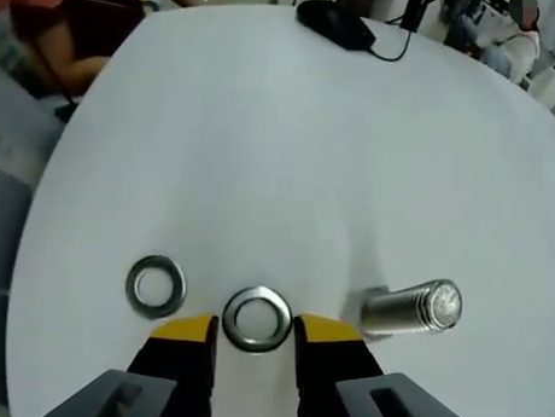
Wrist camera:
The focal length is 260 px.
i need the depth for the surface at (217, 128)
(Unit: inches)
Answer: about 6.9 inches
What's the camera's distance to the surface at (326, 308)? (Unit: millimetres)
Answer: about 130 millimetres
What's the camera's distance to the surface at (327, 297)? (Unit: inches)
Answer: about 5.2 inches
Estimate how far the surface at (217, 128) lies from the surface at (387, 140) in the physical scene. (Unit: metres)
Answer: about 0.131 metres
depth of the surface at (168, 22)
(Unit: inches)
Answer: about 10.1 inches
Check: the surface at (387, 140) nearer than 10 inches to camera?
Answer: yes
